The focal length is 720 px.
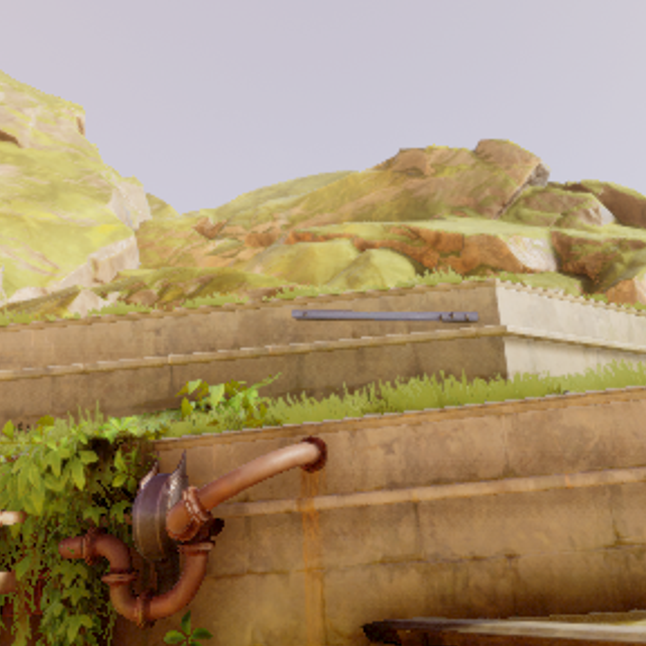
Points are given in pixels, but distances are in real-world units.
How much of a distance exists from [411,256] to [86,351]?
30.8 ft

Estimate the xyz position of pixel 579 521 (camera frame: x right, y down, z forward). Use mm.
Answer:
(1769, 1329, 5011)

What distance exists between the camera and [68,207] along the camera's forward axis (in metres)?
19.5

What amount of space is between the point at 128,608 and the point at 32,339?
12.3ft

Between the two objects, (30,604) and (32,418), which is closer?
(30,604)

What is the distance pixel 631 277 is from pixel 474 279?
700cm

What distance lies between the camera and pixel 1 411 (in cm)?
809

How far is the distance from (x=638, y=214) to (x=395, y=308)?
13727mm

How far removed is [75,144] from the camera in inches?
861

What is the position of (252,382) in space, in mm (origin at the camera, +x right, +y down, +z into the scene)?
(-719, 584, 7815)

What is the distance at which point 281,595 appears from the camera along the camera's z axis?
5523mm

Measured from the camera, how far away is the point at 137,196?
25.9 m

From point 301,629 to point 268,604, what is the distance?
0.30 meters

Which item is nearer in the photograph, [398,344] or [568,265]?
[398,344]

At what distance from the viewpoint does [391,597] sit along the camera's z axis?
5289 mm

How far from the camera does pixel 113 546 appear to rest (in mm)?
5690

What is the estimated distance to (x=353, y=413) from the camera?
5910 millimetres

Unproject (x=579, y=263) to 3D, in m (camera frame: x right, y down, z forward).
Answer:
(5.58, -1.32, 15.12)

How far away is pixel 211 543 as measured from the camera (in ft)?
18.1

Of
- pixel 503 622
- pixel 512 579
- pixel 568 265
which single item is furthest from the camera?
pixel 568 265

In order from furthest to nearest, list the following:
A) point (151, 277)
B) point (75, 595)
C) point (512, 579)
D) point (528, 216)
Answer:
point (528, 216) → point (151, 277) → point (75, 595) → point (512, 579)

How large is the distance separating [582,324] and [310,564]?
4824 millimetres

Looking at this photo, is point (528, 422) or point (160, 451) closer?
point (528, 422)
